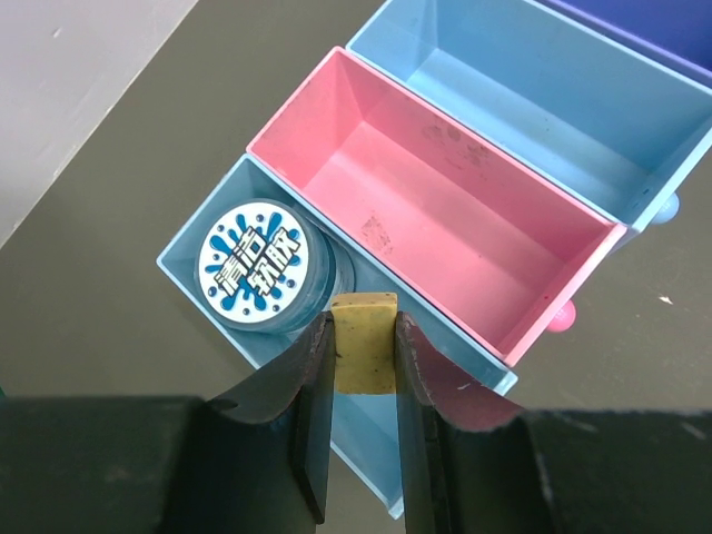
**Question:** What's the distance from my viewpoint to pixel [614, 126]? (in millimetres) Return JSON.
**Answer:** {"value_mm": 239}

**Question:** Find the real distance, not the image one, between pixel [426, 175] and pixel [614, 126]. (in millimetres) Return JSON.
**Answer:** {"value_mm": 107}

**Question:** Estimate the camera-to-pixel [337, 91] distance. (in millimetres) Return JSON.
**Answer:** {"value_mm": 248}

